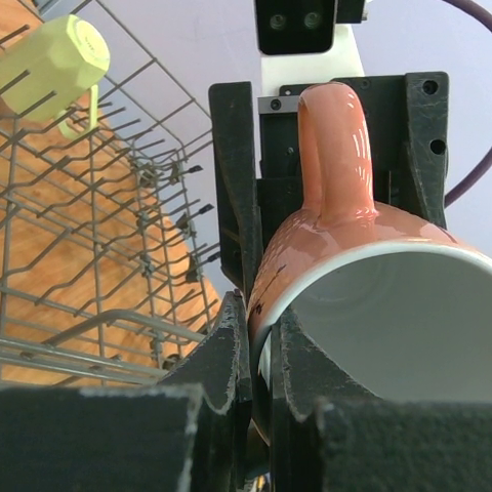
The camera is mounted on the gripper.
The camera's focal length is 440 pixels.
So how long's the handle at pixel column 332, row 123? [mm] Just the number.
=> 39
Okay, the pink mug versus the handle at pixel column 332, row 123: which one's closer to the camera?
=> handle
